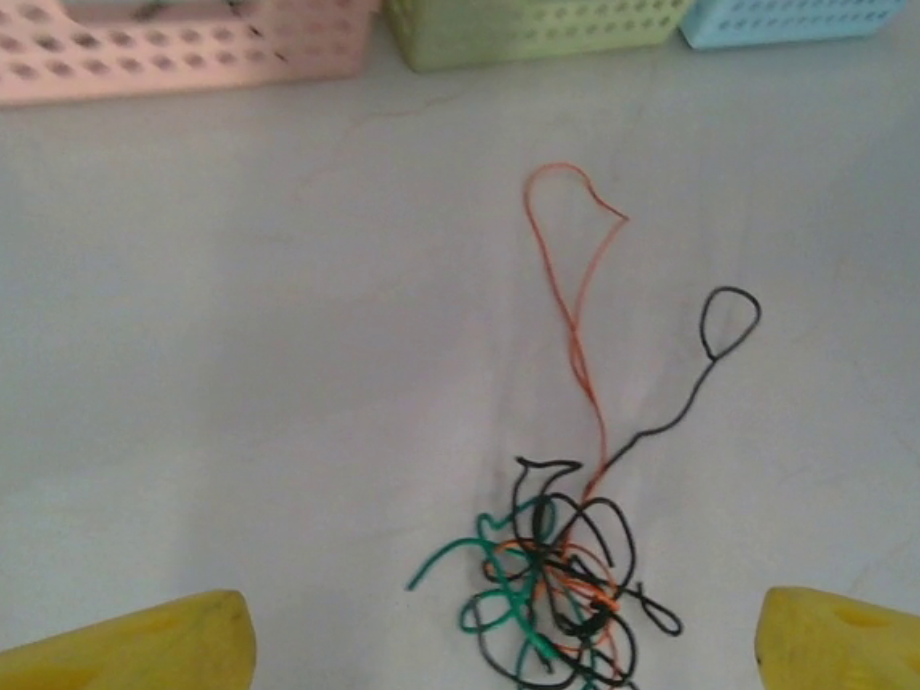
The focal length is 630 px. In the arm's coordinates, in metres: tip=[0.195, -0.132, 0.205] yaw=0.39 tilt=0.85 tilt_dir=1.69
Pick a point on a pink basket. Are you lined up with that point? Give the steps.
Pink basket: at (41, 52)
Where the gripper would land if lowered vertically: (374, 624)
Error right in the picture: about -0.163 m
Error up in the picture: about 0.239 m
Picture right, in the arm's axes = (cos(yaw), sin(yaw)) = (cos(0.39), sin(0.39)) = (0.925, 0.380)
Picture up, in the arm's axes = (-sin(yaw), cos(yaw)) = (-0.380, 0.925)
Move = error right * picture right + error up * picture up = -0.163 * (0.925, 0.380) + 0.239 * (-0.380, 0.925) = (-0.242, 0.159) m
Goal = tip + move = (0.195, -0.132) + (-0.242, 0.159) = (-0.047, 0.027) m
Distance to move = sqrt((-0.242)^2 + 0.159^2) = 0.290 m
Lined up (within 0.02 m)? 0.290 >= 0.02, so no
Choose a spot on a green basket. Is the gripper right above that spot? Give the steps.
Green basket: at (441, 32)
Where the gripper would land if lowered vertically: (374, 624)
Error right in the picture: about 0.016 m
Error up in the picture: about 0.306 m
Picture right, in the arm's axes = (cos(yaw), sin(yaw)) = (cos(0.39), sin(0.39)) = (0.925, 0.380)
Picture up, in the arm's axes = (-sin(yaw), cos(yaw)) = (-0.380, 0.925)
Move = error right * picture right + error up * picture up = 0.016 * (0.925, 0.380) + 0.306 * (-0.380, 0.925) = (-0.101, 0.289) m
Goal = tip + move = (0.195, -0.132) + (-0.101, 0.289) = (0.094, 0.157) m
Distance to move = sqrt((-0.101)^2 + 0.289^2) = 0.306 m
Lined up (within 0.02 m)? 0.306 >= 0.02, so no
